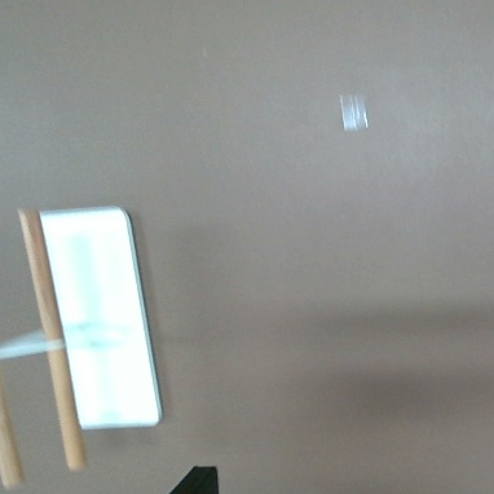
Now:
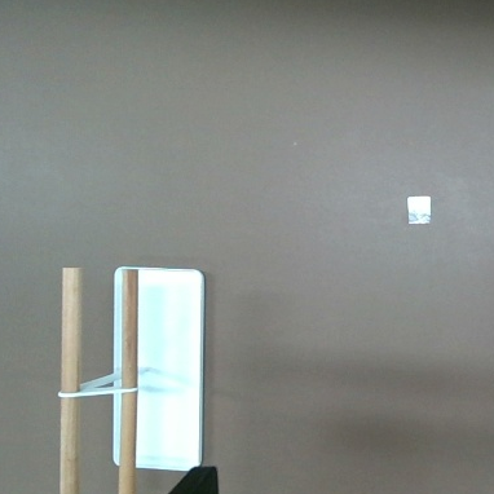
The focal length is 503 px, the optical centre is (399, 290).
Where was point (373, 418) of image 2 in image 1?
[333, 347]
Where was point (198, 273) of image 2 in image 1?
[121, 211]
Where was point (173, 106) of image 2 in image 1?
[57, 21]
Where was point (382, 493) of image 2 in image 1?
[353, 423]
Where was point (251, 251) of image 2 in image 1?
[175, 181]
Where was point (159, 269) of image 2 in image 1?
[77, 210]
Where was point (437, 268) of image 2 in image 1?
[382, 176]
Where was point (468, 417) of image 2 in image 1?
[434, 334]
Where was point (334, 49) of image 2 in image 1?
out of view
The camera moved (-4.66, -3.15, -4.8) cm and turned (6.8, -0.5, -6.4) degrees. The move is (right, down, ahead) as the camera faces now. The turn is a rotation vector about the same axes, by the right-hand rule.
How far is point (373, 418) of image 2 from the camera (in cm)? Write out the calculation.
In image 1: (333, 347)
Lens distortion: small
Corrected for the turn = (333, 347) rotated by (-6.8, 0.5, 6.4) degrees = (327, 401)
Shift in x = 327 - 373 = -46 px
Pixels from centre = 327 - 399 = -72 px
Depth = (focal length * move right - pixels from centre * move ahead) / shift = (503 * (-4.66) - (-72) * (-4.8)) / (-46) = (-2343.98 - 345.6) / (-46) = -2689.58 / (-46) = 58.5 cm
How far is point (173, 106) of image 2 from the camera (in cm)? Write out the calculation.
In image 1: (57, 21)
Lens distortion: small
Corrected for the turn = (57, 21) rotated by (-6.8, 0.5, 6.4) degrees = (109, 62)
Shift in x = 109 - 173 = -64 px
Pixels from centre = 109 - 399 = -290 px
Depth = (focal length * move right - pixels from centre * move ahead) / shift = (503 * (-4.66) - (-290) * (-4.8)) / (-64) = (-2343.98 - 1392) / (-64) = -3735.98 / (-64) = 58.4 cm
